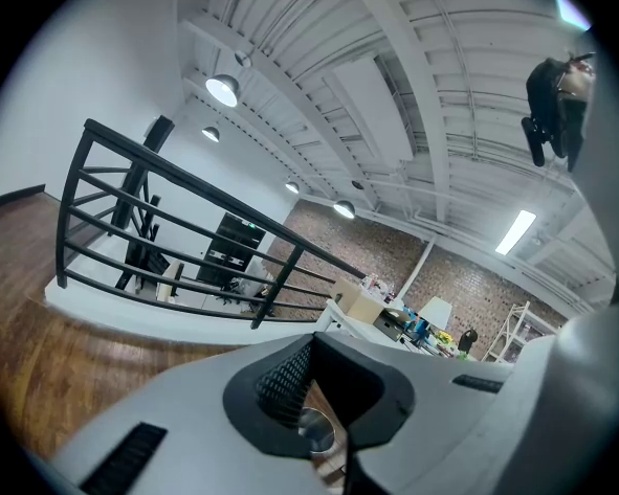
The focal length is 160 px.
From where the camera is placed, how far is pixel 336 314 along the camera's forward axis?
0.85 meters

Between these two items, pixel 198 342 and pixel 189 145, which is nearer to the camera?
pixel 198 342

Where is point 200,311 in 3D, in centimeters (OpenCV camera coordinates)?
(-75.8, 43.8, 93.1)

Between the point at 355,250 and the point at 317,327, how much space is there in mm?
3589

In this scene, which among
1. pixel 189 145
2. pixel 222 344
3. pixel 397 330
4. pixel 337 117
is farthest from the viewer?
pixel 189 145

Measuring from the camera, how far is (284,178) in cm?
601.0

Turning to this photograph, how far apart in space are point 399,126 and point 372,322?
2106 mm

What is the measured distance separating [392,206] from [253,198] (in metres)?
4.71

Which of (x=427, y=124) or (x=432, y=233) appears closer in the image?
(x=427, y=124)

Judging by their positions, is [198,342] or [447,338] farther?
[447,338]

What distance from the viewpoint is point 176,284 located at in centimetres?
75.6

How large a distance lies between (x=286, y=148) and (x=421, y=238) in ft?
14.17

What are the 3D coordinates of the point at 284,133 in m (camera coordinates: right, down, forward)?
(-0.684, -3.042, 3.684)

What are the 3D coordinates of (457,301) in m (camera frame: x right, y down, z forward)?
(2.904, 1.064, 2.314)

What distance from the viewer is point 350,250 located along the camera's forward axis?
14.314ft

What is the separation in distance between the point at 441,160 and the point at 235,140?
5.62 m

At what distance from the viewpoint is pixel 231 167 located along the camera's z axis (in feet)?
15.56

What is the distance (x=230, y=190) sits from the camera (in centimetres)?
503.3

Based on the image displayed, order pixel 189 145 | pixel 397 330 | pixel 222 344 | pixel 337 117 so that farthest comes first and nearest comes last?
pixel 189 145 > pixel 337 117 > pixel 222 344 > pixel 397 330

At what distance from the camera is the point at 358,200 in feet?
16.01

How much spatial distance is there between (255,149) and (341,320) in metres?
6.04

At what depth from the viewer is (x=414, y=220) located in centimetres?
329.0

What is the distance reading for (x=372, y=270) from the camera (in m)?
3.75
